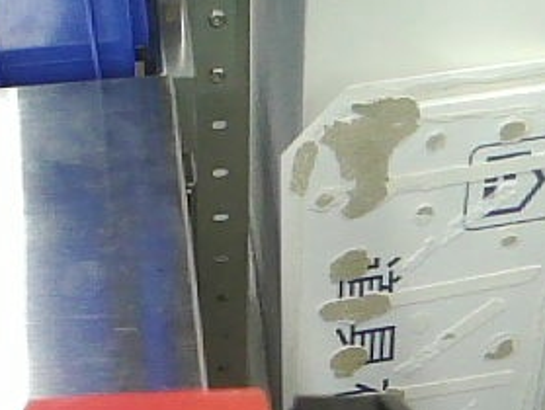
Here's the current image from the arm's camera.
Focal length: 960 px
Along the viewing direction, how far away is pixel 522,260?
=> 100.3 centimeters
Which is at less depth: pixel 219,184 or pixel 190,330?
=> pixel 190,330
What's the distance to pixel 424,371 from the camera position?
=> 106.2 centimeters
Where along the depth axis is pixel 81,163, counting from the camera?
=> 50.9 centimeters
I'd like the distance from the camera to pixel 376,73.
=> 86.5 centimeters
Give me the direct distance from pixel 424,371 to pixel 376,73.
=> 35.8 centimeters
